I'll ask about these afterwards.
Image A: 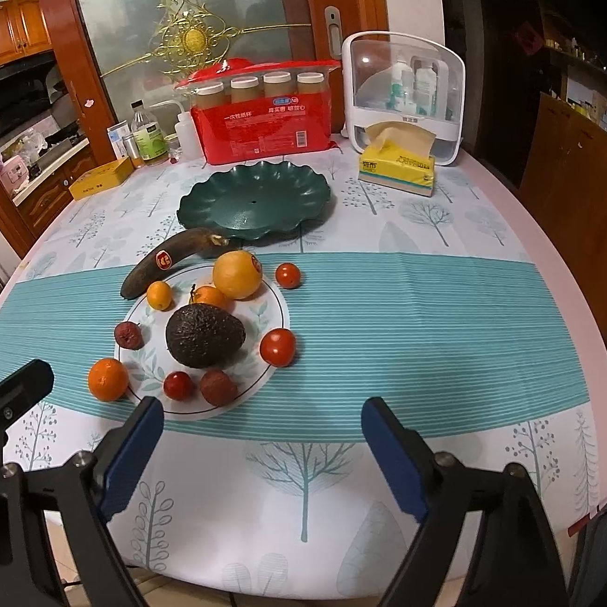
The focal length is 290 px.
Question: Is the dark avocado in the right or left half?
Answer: left

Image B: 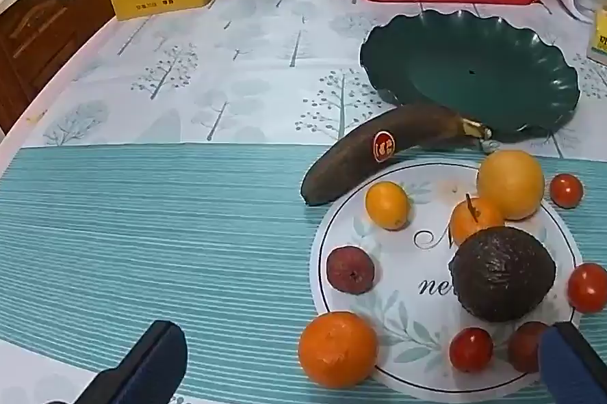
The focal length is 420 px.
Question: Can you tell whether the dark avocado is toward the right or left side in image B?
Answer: right

